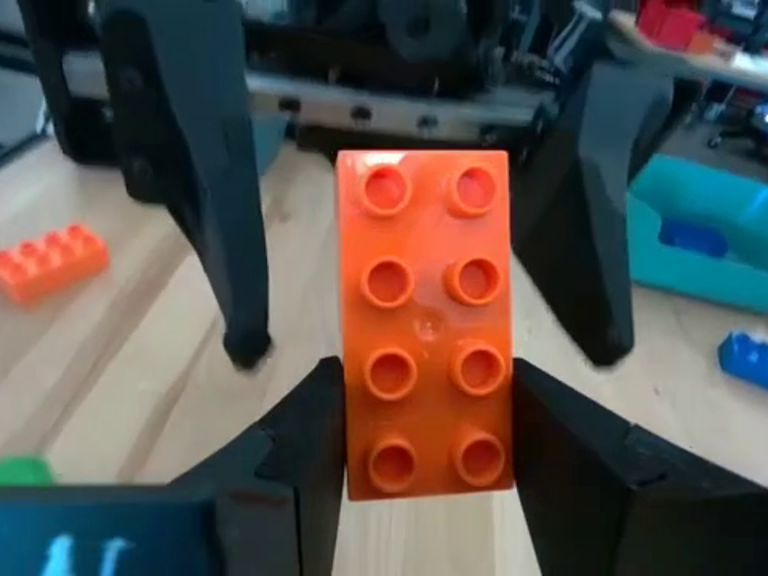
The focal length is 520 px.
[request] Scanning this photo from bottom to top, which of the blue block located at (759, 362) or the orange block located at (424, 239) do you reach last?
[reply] the orange block
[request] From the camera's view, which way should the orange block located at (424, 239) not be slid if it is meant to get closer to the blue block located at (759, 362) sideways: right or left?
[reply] left
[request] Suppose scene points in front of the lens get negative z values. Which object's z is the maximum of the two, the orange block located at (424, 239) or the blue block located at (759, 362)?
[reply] the orange block
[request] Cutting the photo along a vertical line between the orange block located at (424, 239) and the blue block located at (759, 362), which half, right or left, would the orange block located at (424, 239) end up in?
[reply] left
